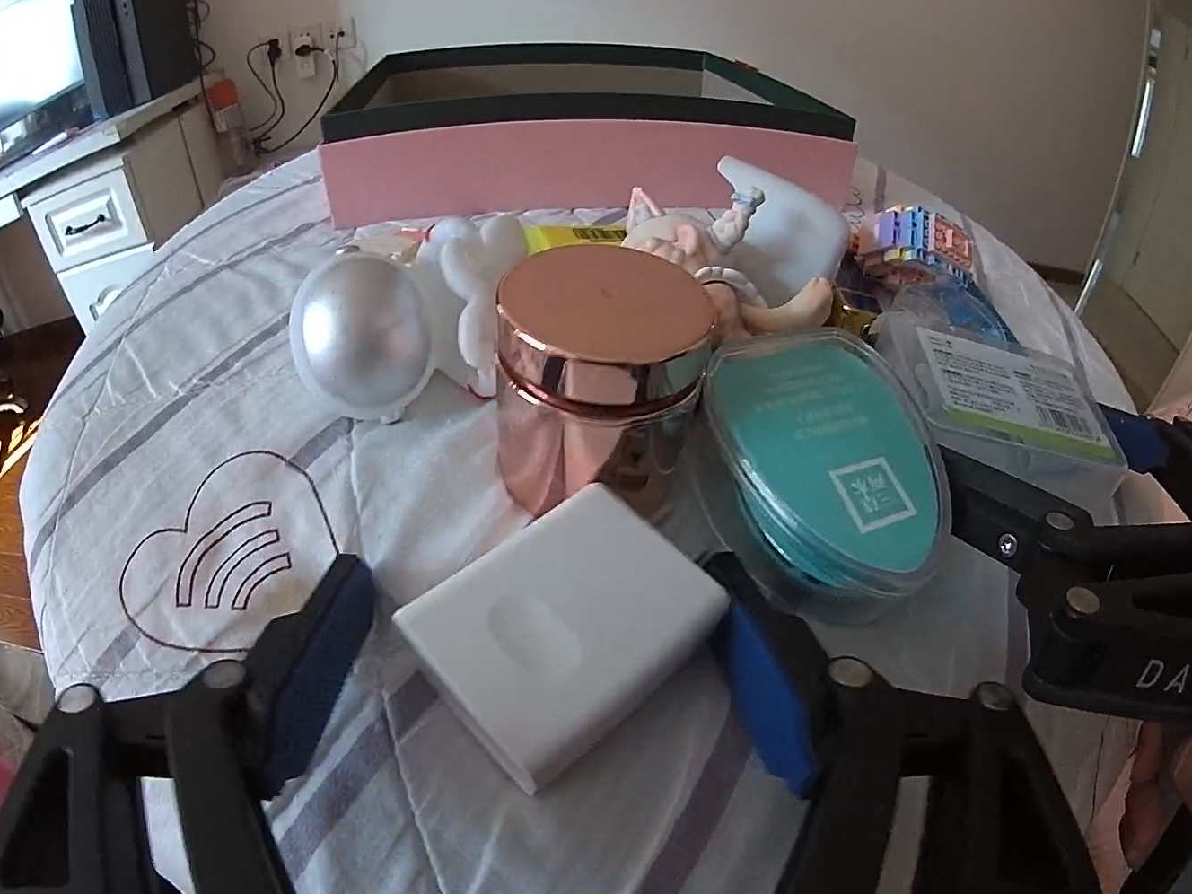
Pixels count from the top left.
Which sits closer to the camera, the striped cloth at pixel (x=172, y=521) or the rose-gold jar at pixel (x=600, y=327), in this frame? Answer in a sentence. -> The rose-gold jar is nearer the lens.
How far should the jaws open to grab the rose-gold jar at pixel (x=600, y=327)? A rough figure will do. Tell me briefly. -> Approximately 4 centimeters.
